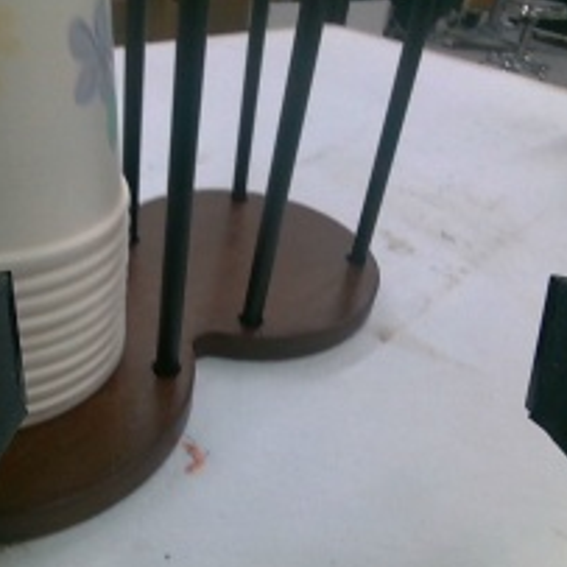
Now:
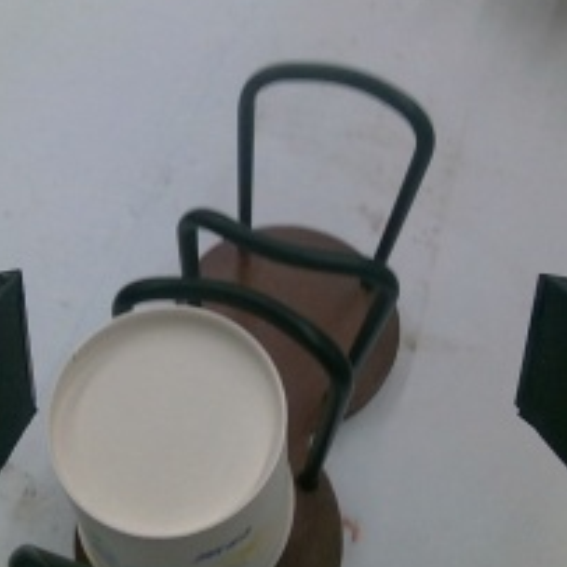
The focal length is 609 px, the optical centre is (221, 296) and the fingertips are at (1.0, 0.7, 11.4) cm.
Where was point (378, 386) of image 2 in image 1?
[318, 349]
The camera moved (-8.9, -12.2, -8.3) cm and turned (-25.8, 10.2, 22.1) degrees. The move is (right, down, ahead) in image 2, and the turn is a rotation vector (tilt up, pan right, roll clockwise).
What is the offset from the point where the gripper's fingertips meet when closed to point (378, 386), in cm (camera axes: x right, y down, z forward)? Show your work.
Same point in image 1: (318, 349)
Lens distortion: small
With the camera's turn undone = (318, 349) rotated by (25.8, -10.2, -22.1) degrees = (171, 49)
Shift in y = 49 - 386 = -337 px
Pixels from centre = 49 - 296 = -247 px
Depth = (focal length * move down - pixels from centre * move ahead) / shift = (609 * (-12.2) - (-247) * (-8.3)) / (-337) = (-7429.8 - 2050.1) / (-337) = -9479.9 / (-337) = 28.1 cm
Right of the camera = (x - centre x) * depth / focal length = (378 - 221) * 28.1 / 609 = 7.2 cm
Down from the camera = (y - centre y) * depth / focal length = (386 - 296) * 28.1 / 609 = 4.2 cm
Offset = (right, down, depth) - fingertips = (7.2, 4.2, 28.1) - (1.0, 0.7, 11.4) = (6.2, 3.5, 16.7) cm
Between the fingers? no
